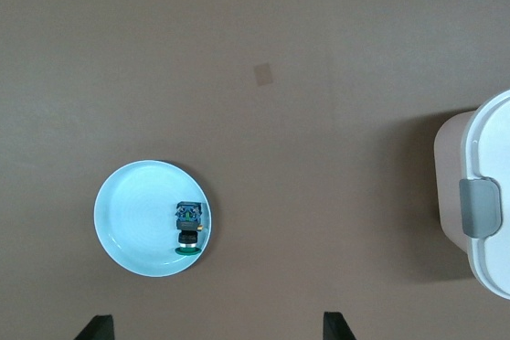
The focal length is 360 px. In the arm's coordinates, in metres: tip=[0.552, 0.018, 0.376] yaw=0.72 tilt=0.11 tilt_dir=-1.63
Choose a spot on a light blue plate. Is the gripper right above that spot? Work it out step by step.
Light blue plate: pixel (137, 199)
Where the gripper would land: (257, 183)
Error right in the image: about -0.188 m
Error up in the image: about -0.024 m
Image right, in the arm's axes = (cos(yaw), sin(yaw)) = (cos(0.72), sin(0.72)) = (0.752, 0.659)
Image up, in the arm's axes = (-sin(yaw), cos(yaw)) = (-0.659, 0.752)
Move = error right * image right + error up * image up = -0.188 * (0.752, 0.659) + (-0.024) * (-0.659, 0.752) = (-0.126, -0.142) m
Goal = tip + move = (0.552, 0.018) + (-0.126, -0.142) = (0.426, -0.124) m
Distance to move = sqrt((-0.126)^2 + (-0.142)^2) = 0.190 m
Lined up (within 0.02 m)? 0.190 >= 0.02, so no
